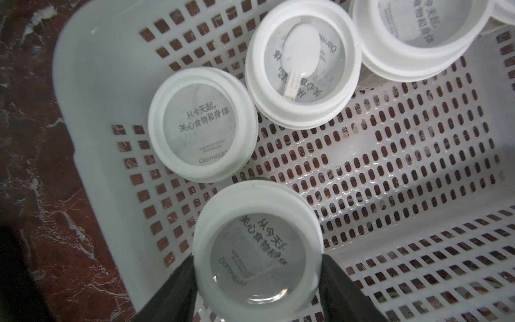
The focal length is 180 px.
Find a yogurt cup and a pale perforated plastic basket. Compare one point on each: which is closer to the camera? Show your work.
Yogurt cup: pixel (202, 114), depth ~ 11.9 cm
Pale perforated plastic basket: pixel (401, 173), depth ~ 18.3 cm
Depths: 11.9 < 18.3
Closer to the camera: yogurt cup
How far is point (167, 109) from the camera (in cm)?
11.4
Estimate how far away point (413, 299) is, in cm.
13.8
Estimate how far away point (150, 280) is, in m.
0.10
